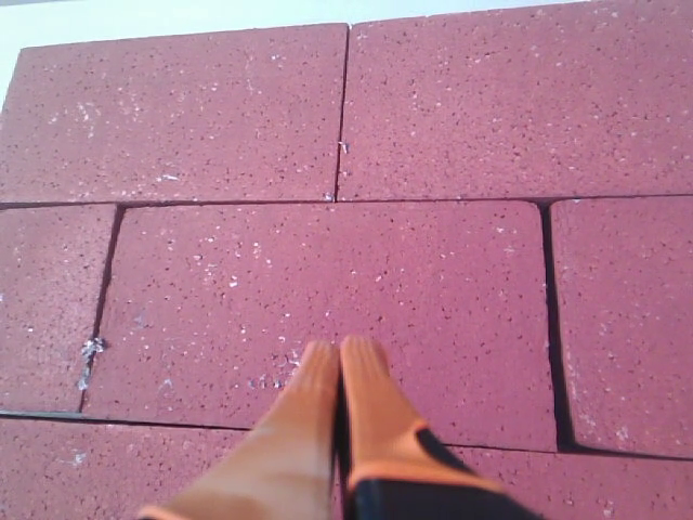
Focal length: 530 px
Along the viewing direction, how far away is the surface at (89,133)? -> Around 346mm
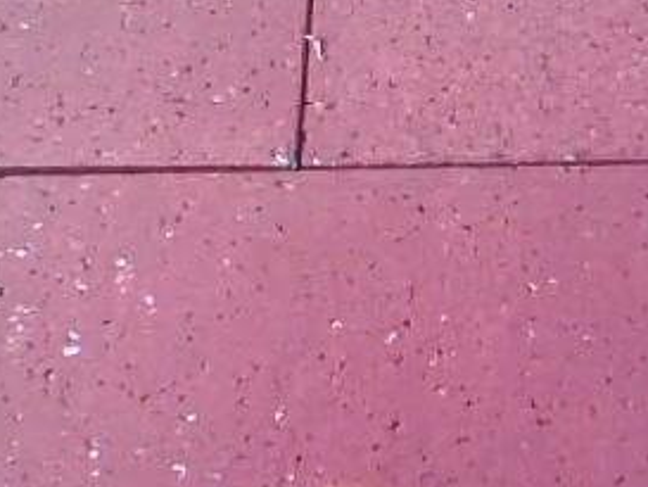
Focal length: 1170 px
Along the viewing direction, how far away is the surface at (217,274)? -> Around 288mm
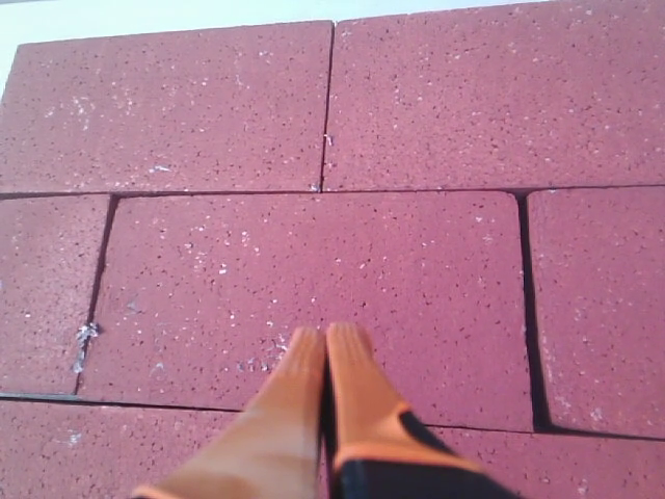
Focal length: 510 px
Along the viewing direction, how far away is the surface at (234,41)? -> Around 340mm
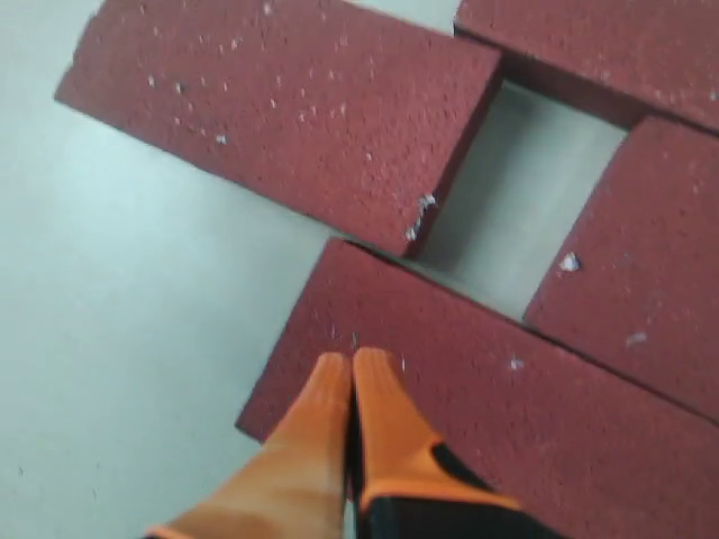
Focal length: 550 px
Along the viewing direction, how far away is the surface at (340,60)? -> Around 302mm
